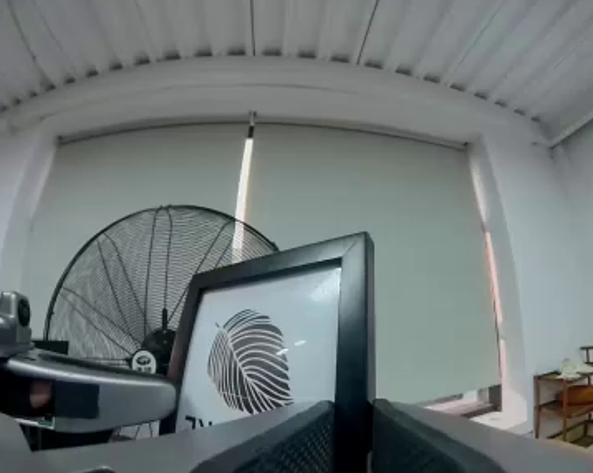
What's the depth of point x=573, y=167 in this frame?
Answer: 170 centimeters
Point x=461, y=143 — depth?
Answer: 210 centimeters
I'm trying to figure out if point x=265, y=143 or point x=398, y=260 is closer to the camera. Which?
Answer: Point x=398, y=260
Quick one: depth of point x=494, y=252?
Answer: 167 centimeters
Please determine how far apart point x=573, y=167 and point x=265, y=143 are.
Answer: 316 centimeters
